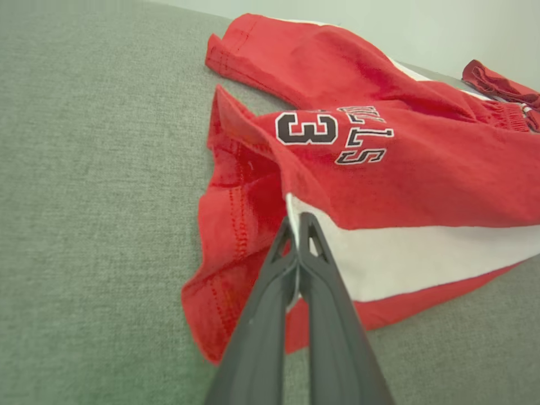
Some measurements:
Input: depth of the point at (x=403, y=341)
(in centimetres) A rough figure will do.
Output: 12 cm
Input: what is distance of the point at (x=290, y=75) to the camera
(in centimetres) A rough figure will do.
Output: 20 cm
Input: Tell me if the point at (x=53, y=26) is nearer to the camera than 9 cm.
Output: Nope
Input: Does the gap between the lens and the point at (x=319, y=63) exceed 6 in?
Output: Yep
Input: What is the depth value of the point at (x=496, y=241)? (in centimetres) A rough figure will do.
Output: 16 cm
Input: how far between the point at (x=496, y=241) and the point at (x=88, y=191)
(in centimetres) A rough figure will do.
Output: 23 cm
